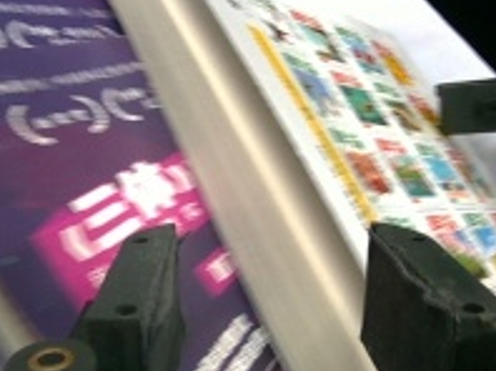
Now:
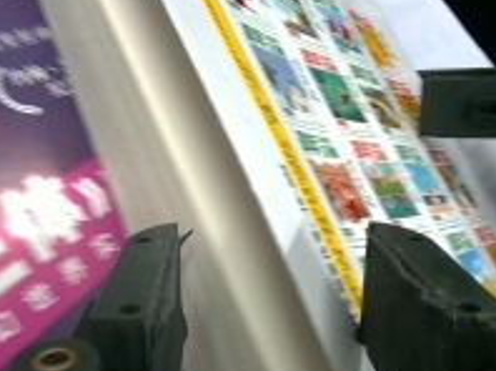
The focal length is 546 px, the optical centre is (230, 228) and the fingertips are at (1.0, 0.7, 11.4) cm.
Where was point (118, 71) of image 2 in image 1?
[199, 88]
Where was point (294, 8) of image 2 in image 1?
[324, 41]
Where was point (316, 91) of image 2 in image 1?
[344, 101]
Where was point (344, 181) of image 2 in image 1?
[368, 166]
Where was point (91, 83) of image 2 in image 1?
[176, 98]
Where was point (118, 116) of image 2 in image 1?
[197, 121]
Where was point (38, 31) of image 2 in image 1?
[132, 64]
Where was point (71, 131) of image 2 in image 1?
[162, 133]
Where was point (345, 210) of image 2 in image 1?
[370, 184]
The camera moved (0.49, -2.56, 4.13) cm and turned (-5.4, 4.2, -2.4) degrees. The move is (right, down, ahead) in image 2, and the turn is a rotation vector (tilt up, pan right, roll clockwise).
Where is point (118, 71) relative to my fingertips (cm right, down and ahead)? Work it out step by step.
In image 1: (199, 88)
Lens distortion: small
With the camera's turn undone = (199, 88) rotated by (5.4, -4.2, 2.4) degrees = (164, 28)
Disparity in x = 164 - 118 = 46 px
Pixels from centre = 164 - 230 = -66 px
Depth = (focal length * move right - pixels from centre * move ahead) / disparity = (546 * 0.49 - (-66) * 4.13) / 46 = (267.54 - (-272.58)) / 46 = 540.12 / 46 = 11.7 cm
Right of the camera = (x - centre x) * depth / focal length = (118 - 230) * 11.7 / 546 = -2.4 cm
Down from the camera = (y - centre y) * depth / focal length = (71 - 228) * 11.7 / 546 = -3.4 cm
From the fingertips = (right, down, depth) - fingertips = (-2.4, -3.4, 11.7) - (1.0, 0.7, 11.4) = (-3.4, -4.1, 0.3) cm
Would closing now pinch that exact spot? no
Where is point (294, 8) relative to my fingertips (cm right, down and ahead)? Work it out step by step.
In image 1: (324, 41)
Lens distortion: small
With the camera's turn undone = (324, 41) rotated by (5.4, -4.2, 2.4) degrees = (295, -13)
Disparity in y = -13 - 8 = -21 px
Pixels from centre = -13 - 228 = -241 px
Depth = (focal length * move down - pixels from centre * move ahead) / disparity = (546 * (-2.56) - (-241) * 4.13) / (-21) = (-1397.76 - (-995.33)) / (-21) = -402.43 / (-21) = 19.2 cm
Right of the camera = (x - centre x) * depth / focal length = (294 - 230) * 19.2 / 546 = 2.3 cm
Down from the camera = (y - centre y) * depth / focal length = (8 - 228) * 19.2 / 546 = -7.7 cm
From the fingertips = (right, down, depth) - fingertips = (2.3, -7.7, 19.2) - (1.0, 0.7, 11.4) = (1.3, -8.4, 7.8) cm
Would closing now pinch that exact spot? no
